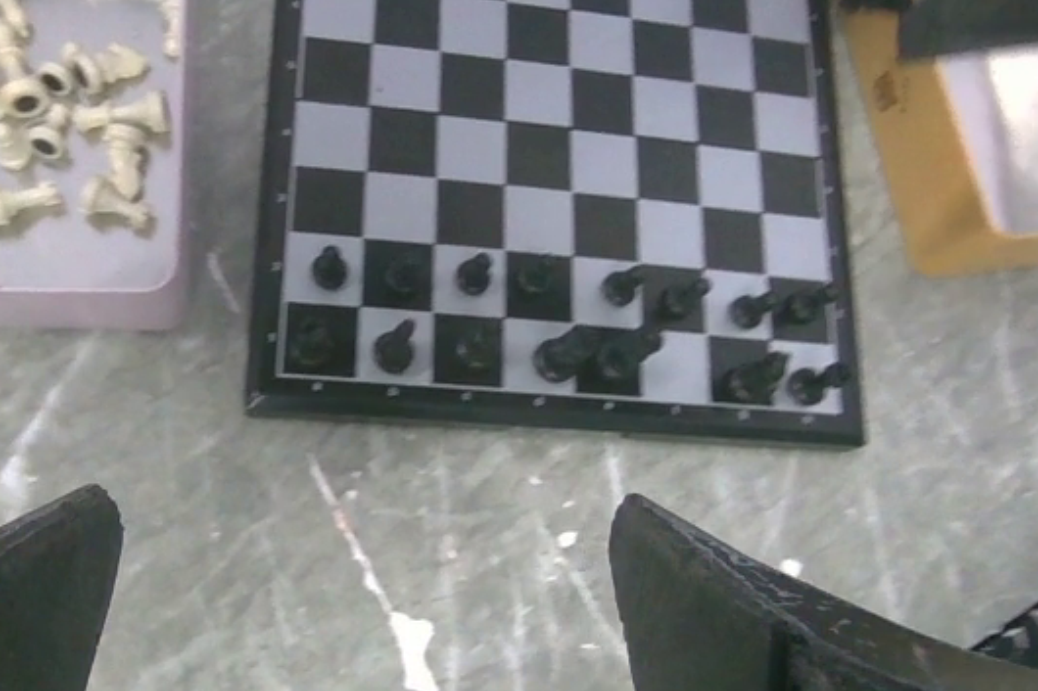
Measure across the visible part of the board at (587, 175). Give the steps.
Physical size ~ 27.5 cm
Opposite edges: (266, 158), (838, 190)
Apparent size = sqrt((838 - 266)**2 + (190 - 158)**2) = 573 px
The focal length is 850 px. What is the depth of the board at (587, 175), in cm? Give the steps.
Depth = focal length * physical size / apparent size = 850 * 27.5 / 573 = 40.8 cm
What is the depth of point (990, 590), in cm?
39.5
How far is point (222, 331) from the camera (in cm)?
36.8
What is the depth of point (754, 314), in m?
0.382
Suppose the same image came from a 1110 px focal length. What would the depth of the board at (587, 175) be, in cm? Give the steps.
Depth = focal length * physical size / apparent size = 1110 * 27.5 / 573 = 53.3 cm
